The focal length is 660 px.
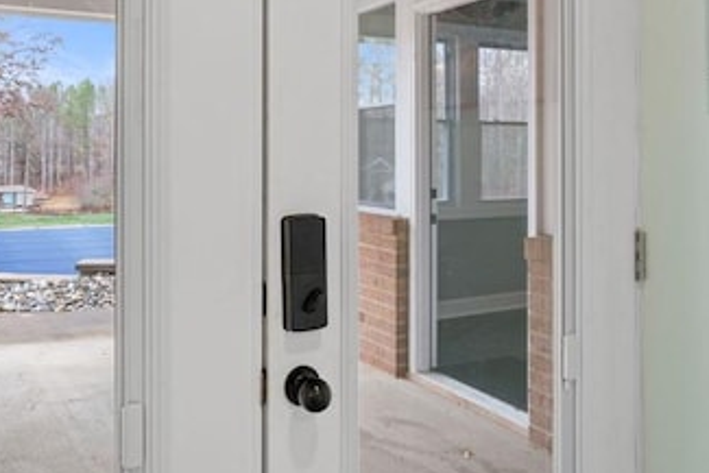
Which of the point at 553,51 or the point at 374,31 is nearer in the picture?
the point at 374,31

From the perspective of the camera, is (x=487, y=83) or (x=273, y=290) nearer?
(x=273, y=290)

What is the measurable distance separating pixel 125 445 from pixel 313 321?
15.2 inches

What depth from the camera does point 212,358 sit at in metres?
1.16

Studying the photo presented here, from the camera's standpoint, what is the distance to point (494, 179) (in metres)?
1.55

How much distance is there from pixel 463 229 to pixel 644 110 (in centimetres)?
56

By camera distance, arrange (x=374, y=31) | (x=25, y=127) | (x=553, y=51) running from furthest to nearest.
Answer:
(x=553, y=51), (x=374, y=31), (x=25, y=127)

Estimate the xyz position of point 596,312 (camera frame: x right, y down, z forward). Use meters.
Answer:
(0.55, 0.17, 1.65)

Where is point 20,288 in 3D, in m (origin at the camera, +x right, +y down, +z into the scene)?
(-0.57, 0.09, 1.08)

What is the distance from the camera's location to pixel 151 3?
1.04 metres

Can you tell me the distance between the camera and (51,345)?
3.57 ft

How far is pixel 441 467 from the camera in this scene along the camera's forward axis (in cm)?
150

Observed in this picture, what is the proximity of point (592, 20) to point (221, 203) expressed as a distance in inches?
39.4

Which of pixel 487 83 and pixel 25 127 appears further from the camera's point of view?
pixel 487 83

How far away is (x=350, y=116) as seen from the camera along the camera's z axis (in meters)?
1.27

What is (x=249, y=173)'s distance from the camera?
3.81 feet

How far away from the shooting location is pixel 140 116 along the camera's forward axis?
107 cm

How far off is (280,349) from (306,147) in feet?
1.23

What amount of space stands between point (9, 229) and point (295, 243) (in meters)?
0.50

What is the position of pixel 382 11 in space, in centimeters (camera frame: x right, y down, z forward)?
(6, -46, 133)

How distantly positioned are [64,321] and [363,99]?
70cm

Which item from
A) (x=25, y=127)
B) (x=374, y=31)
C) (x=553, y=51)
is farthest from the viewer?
(x=553, y=51)

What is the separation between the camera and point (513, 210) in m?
1.57
